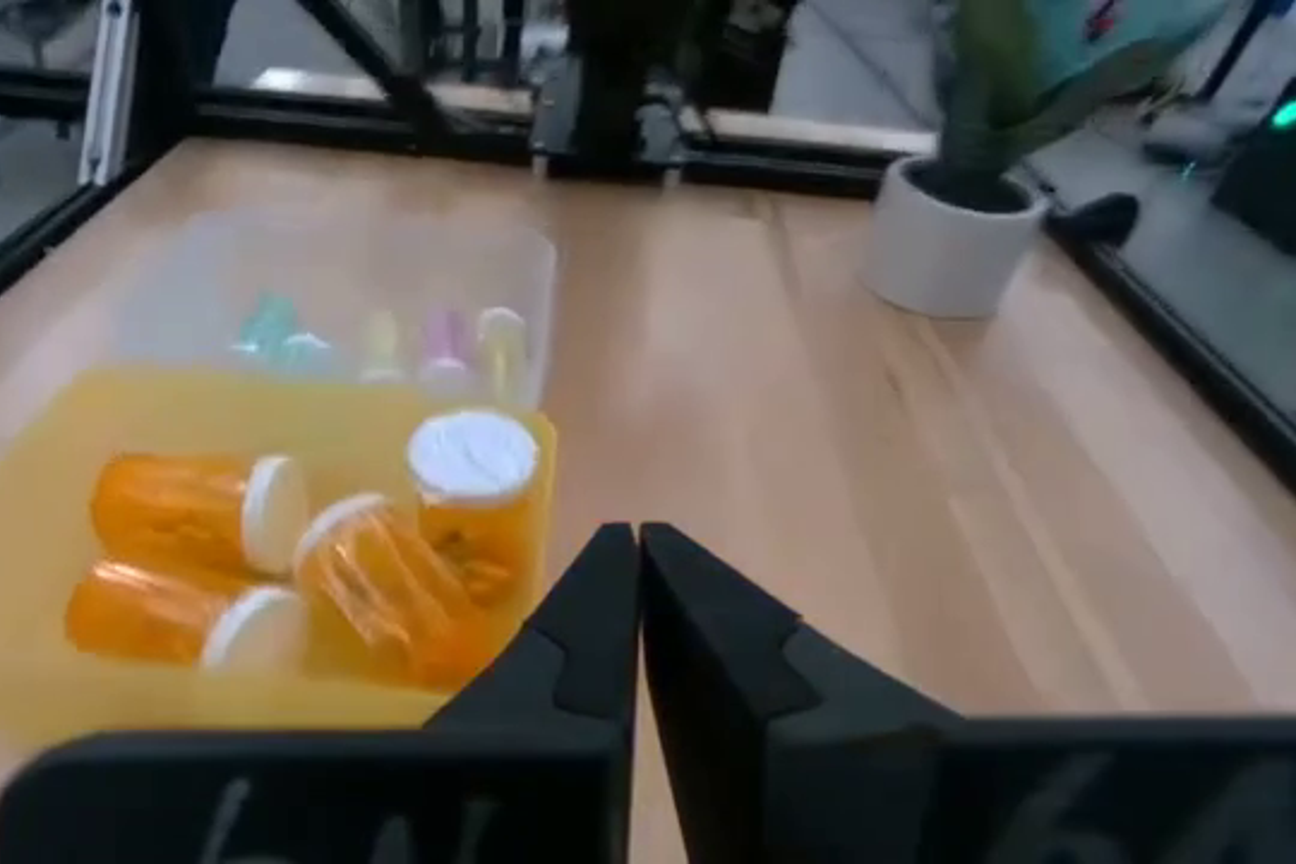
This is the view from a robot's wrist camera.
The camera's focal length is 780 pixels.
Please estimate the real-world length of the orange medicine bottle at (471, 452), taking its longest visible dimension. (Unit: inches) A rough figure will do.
approximately 3 in
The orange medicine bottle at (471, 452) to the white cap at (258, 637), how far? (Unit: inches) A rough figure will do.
approximately 4 in
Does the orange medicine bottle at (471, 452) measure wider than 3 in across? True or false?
false
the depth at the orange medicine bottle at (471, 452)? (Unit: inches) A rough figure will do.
approximately 11 in
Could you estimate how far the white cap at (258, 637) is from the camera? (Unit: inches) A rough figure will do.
approximately 10 in
